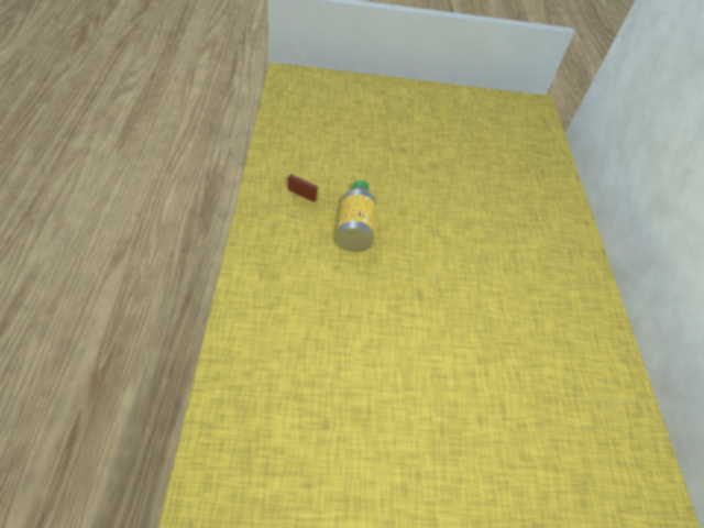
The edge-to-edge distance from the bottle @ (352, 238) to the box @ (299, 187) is 5 centimetres.
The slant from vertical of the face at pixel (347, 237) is 0 deg.
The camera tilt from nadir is 39 deg.
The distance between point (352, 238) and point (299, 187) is 15 centimetres.
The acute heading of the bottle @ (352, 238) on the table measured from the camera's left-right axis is 85 deg.
